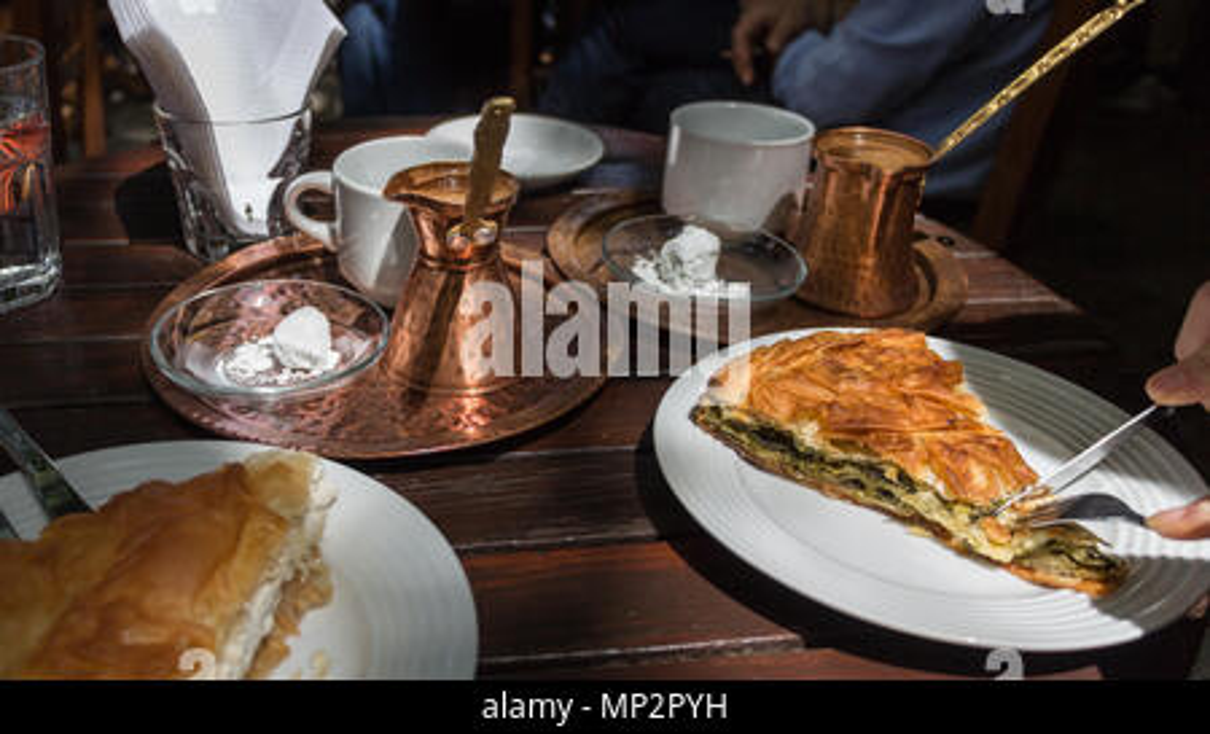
The flaky phyllo pastry located at [896, 447] from the copper coffee pot located at [458, 272], distance, in mm? Digits only. 221
Could you tell me how far apart the white coffee cup located at [367, 213] and the copper tray located at [364, 399] really are, in mm? Digits only. 100
At what distance from the camera does the copper coffee pot located at [458, 272] appear, in mm? Digits only. 732
